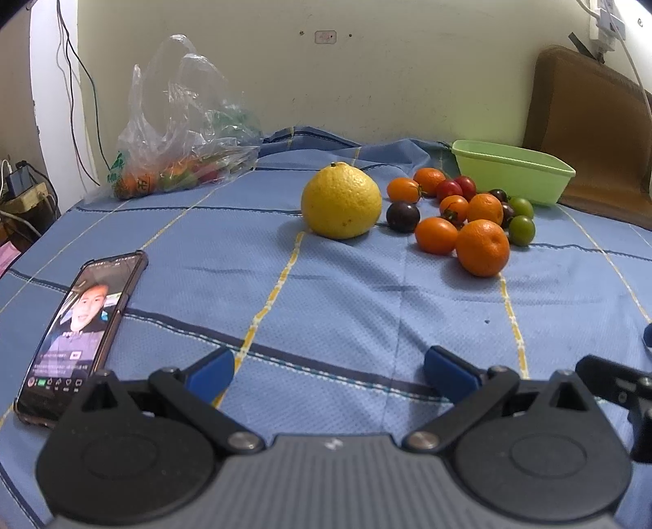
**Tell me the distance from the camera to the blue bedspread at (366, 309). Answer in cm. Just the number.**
17.8

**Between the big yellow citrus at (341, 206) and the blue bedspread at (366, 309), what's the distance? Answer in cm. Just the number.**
8.5

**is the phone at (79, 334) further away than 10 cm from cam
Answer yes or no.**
Yes

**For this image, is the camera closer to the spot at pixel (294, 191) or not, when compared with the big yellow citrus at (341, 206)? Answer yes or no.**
No

